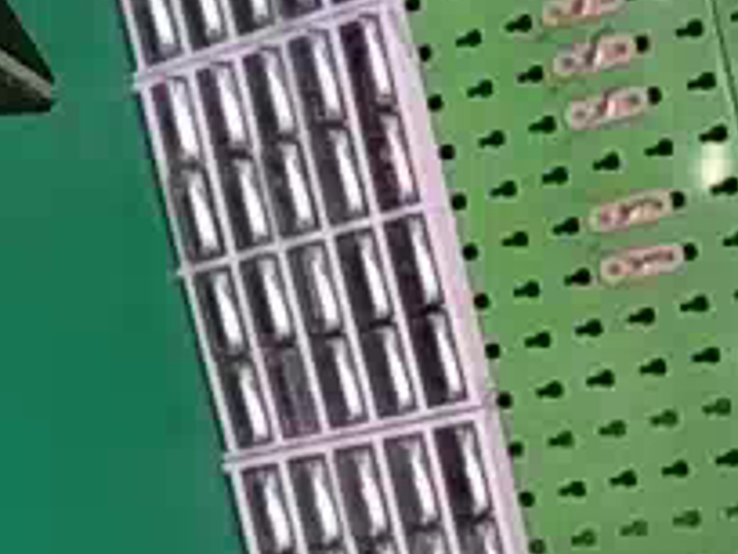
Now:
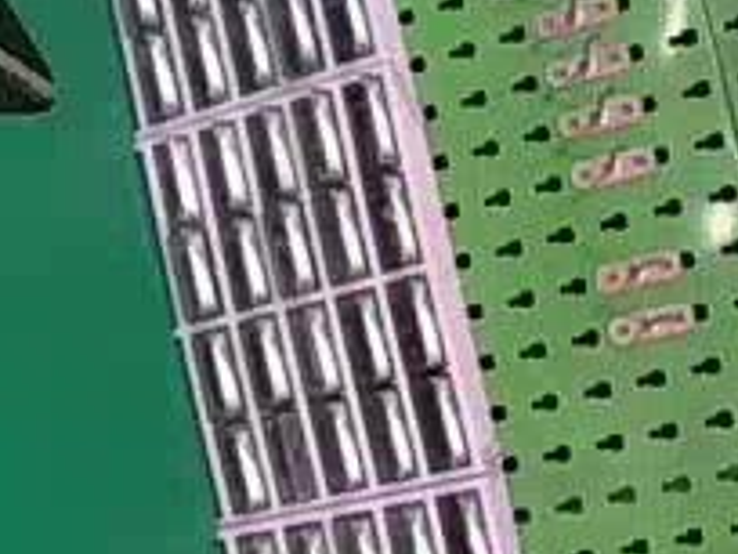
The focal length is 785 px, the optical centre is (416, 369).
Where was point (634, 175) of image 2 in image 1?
[627, 115]
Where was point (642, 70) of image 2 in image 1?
[636, 9]
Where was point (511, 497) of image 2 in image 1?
[506, 432]
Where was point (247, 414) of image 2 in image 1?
[250, 351]
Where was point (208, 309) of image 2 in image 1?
[209, 249]
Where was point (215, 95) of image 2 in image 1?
[212, 35]
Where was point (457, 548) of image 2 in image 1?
[454, 477]
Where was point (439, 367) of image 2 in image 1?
[437, 304]
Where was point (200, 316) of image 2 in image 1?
[202, 256]
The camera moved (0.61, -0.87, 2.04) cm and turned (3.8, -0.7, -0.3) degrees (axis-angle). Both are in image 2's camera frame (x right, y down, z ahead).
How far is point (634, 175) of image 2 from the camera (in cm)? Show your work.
Same point in image 1: (627, 115)
Lens distortion: small
Corrected for the turn = (627, 115) rotated by (-3.8, 0.7, 0.3) degrees = (634, 172)
Shift in y = 172 - 175 = -3 px, too small to triangulate
Depth by eye ~ 72.1 cm
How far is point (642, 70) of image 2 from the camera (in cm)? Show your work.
Same point in image 1: (636, 9)
Lens distortion: small
Corrected for the turn = (636, 9) rotated by (-3.8, 0.7, 0.3) degrees = (642, 70)
Shift in x = 642 - 642 = 0 px, too small to triangulate
Depth by eye ~ 72.0 cm
